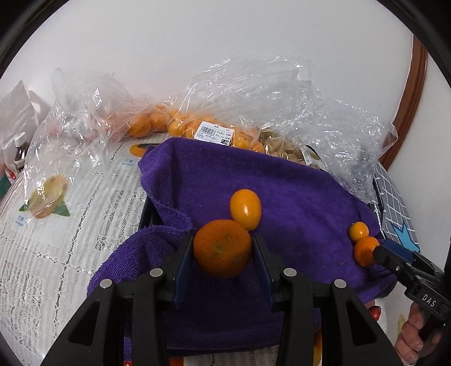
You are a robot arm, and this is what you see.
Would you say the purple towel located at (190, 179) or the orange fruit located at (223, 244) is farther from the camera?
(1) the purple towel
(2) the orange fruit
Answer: 1
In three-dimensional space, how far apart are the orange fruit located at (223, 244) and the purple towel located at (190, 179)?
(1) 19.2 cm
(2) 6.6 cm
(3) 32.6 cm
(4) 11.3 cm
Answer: 4
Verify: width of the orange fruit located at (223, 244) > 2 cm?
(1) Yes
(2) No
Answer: 1
